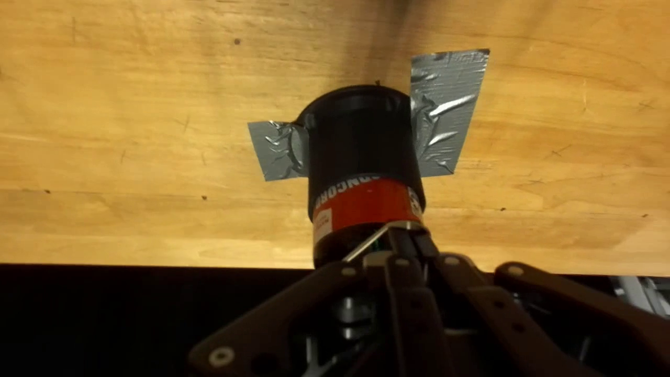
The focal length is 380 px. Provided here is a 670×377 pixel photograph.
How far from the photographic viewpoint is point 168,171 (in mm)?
330

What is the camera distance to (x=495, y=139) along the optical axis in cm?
31.1

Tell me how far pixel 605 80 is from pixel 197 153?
30.5 cm

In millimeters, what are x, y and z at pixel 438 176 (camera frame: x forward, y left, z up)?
(351, -92, 12)

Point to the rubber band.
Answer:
[366, 245]

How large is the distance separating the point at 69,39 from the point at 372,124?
7.32 inches

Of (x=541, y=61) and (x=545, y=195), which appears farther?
(x=545, y=195)

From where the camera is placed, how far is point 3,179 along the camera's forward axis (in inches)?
13.00

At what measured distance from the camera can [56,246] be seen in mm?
437

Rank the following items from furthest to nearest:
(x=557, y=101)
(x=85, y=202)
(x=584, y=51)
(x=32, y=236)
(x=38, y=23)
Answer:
(x=32, y=236)
(x=85, y=202)
(x=557, y=101)
(x=584, y=51)
(x=38, y=23)

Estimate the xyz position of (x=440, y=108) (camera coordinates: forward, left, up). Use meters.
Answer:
(0.278, -0.075, 0.060)

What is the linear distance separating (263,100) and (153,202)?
0.177 metres

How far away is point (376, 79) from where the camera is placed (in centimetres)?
25.6

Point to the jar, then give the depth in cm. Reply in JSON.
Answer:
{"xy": [366, 201], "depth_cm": 20.5}

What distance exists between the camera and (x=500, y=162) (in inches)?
13.23

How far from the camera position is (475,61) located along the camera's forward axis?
0.811 ft

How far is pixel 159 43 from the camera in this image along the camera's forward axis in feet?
0.749

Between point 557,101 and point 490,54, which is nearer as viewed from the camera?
point 490,54

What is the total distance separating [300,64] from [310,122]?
0.043 metres
